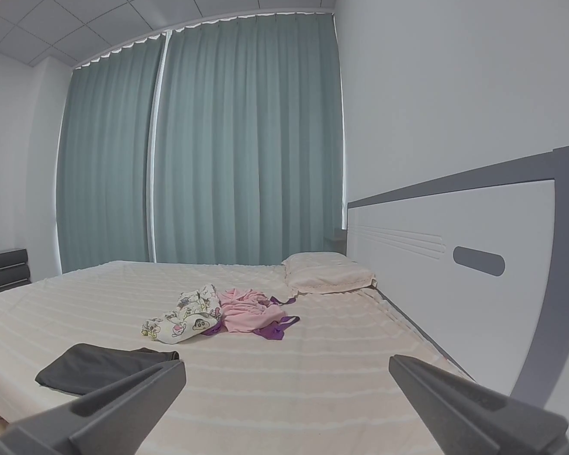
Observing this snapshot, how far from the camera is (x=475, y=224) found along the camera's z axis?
0.383 meters

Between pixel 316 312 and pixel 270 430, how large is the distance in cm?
51.5

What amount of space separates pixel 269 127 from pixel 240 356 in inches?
73.27

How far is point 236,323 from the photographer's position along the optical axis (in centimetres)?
64.5

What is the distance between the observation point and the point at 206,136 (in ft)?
6.359

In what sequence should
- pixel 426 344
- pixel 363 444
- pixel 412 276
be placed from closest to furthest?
pixel 363 444
pixel 426 344
pixel 412 276

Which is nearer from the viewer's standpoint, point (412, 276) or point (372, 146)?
point (412, 276)

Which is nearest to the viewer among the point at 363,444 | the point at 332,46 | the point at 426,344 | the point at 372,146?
the point at 363,444

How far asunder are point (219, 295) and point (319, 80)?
2.031 m

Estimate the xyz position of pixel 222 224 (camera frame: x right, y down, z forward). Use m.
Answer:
(-0.551, -0.027, 1.968)

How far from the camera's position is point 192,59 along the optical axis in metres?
1.914

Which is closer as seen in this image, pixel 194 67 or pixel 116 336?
pixel 116 336

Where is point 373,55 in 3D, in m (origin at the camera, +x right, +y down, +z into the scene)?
(0.458, -0.901, 0.973)

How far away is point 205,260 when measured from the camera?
1988 millimetres

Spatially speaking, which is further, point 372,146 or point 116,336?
point 372,146

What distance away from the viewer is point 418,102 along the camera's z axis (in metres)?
0.614

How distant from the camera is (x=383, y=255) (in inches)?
35.62

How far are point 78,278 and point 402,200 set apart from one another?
1.834m

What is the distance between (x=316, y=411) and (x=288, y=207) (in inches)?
67.23

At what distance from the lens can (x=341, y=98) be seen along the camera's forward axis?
1881 millimetres

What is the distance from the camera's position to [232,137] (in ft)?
6.332

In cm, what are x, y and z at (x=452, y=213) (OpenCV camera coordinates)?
(40.3, -4.1, 46.5)

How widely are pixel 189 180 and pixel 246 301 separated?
1.608 metres
